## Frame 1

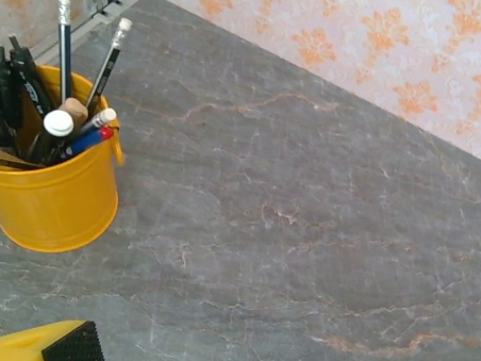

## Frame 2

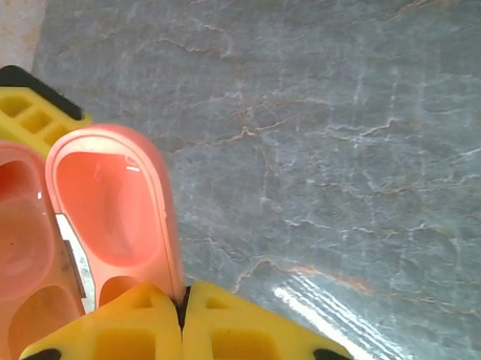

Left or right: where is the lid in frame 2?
Left
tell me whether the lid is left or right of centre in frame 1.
Left
